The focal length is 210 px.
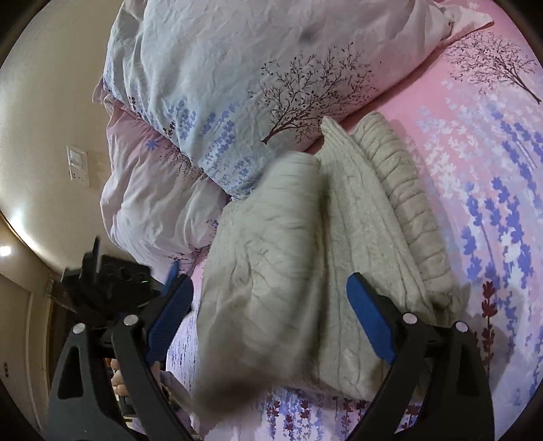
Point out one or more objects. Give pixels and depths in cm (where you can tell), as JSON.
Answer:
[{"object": "pale pink pillow", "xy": [149, 196], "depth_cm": 34.1}, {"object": "beige knitted sweater", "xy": [339, 237], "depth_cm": 13.4}, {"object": "bed", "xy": [475, 176]}, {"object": "white pillow", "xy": [238, 68], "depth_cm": 15.3}]

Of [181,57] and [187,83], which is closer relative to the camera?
[181,57]

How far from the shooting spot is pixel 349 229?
130 mm

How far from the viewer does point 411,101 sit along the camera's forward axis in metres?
0.13

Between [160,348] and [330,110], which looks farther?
[330,110]

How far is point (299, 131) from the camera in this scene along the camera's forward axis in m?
0.20

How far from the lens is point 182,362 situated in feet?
1.36

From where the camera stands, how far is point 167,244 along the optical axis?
416 mm

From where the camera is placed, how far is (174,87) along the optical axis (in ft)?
0.62

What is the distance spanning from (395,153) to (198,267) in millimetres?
491

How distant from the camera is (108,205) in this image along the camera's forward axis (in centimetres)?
39.1

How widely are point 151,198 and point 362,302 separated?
14.87 inches

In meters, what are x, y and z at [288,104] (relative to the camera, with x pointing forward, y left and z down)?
(0.176, -0.017, -0.112)

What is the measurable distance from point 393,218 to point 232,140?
193mm

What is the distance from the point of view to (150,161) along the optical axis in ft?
1.02

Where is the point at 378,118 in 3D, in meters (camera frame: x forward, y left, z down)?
(0.135, -0.085, -0.082)

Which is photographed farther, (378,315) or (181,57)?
(181,57)

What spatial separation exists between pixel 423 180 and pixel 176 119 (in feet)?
0.90
